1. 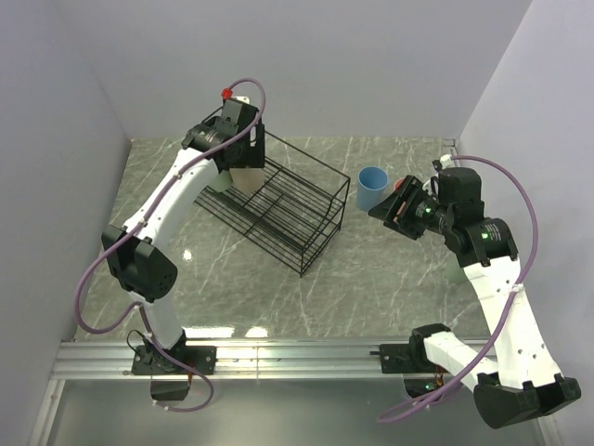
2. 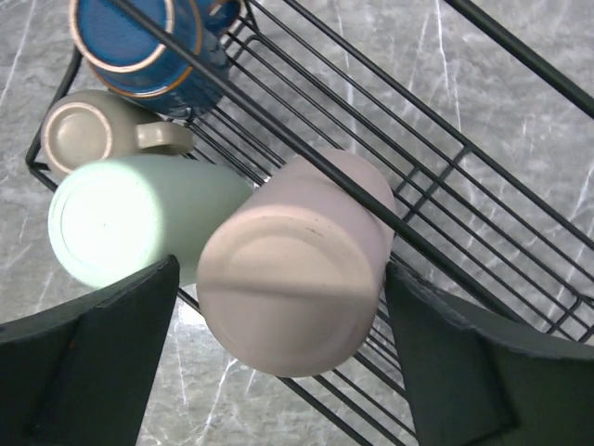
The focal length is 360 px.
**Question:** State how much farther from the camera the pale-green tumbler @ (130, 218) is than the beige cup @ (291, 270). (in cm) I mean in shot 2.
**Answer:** roughly 2.8 cm

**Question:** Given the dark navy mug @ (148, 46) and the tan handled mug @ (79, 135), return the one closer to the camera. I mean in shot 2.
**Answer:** the dark navy mug

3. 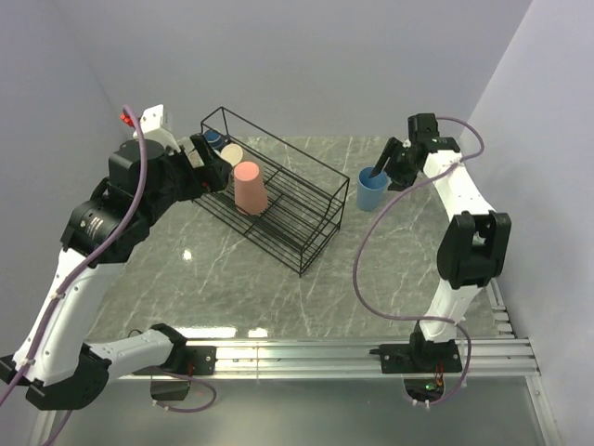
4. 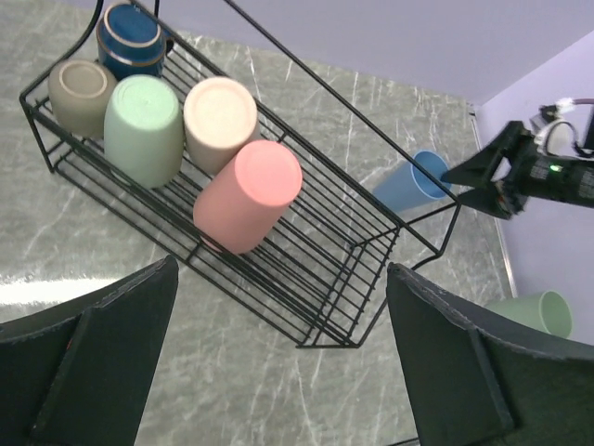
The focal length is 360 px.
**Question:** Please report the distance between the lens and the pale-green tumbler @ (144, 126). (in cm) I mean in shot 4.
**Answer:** roughly 29.9 cm

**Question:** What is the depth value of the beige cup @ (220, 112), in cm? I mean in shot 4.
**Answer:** roughly 30.3 cm

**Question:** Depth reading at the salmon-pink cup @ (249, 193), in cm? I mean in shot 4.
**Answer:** roughly 29.5 cm

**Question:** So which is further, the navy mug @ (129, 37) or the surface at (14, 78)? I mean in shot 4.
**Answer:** the surface at (14, 78)

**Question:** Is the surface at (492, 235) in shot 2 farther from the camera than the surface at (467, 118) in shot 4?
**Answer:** no

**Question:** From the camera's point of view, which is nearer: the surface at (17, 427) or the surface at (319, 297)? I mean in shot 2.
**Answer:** the surface at (17, 427)

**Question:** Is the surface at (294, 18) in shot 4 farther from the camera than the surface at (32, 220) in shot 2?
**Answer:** yes

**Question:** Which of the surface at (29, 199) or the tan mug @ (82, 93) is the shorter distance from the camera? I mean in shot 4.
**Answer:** the tan mug @ (82, 93)

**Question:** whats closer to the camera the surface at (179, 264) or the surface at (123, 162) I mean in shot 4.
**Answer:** the surface at (123, 162)

